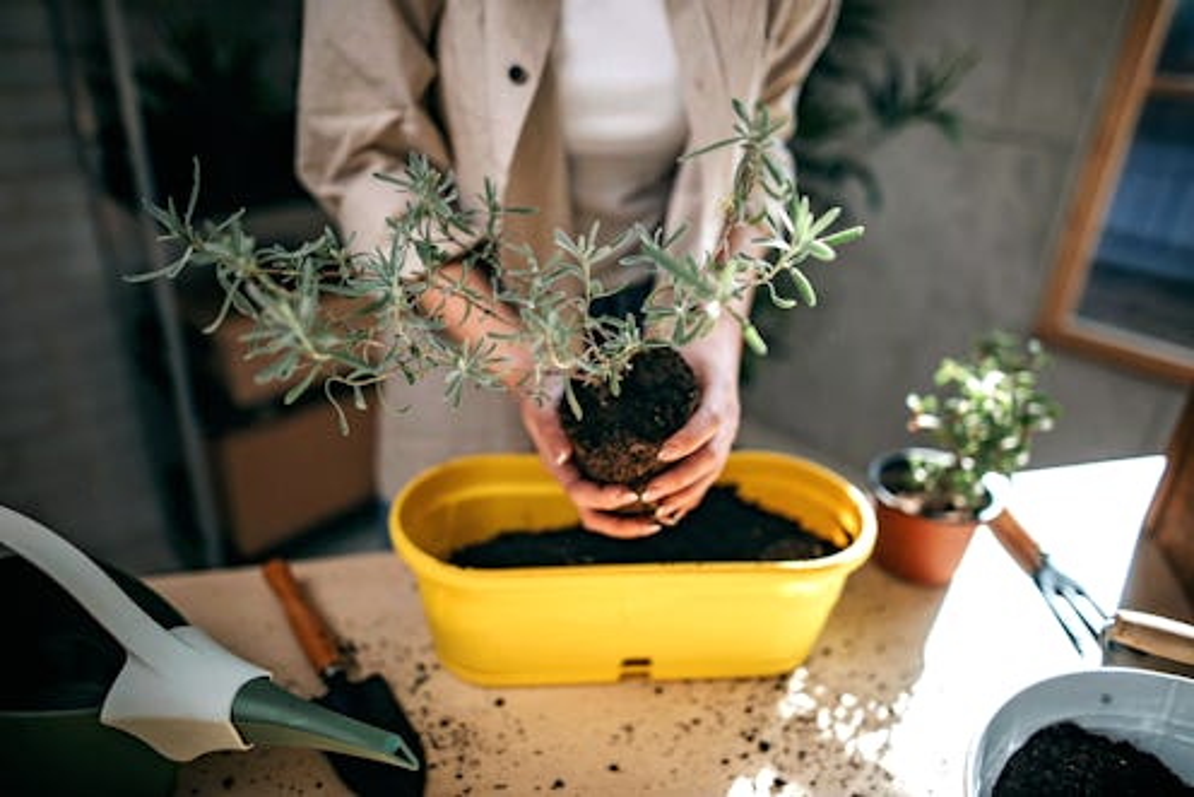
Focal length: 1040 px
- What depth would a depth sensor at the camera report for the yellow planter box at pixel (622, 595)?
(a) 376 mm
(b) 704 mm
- (b) 704 mm
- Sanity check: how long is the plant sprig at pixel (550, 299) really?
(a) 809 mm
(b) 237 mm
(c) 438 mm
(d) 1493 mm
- (c) 438 mm
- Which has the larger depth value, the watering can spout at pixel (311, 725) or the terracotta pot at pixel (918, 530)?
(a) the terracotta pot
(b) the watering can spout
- (a) the terracotta pot
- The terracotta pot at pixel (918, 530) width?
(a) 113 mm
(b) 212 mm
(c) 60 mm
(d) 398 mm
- (a) 113 mm
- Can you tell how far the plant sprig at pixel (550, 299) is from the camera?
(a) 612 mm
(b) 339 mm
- (a) 612 mm
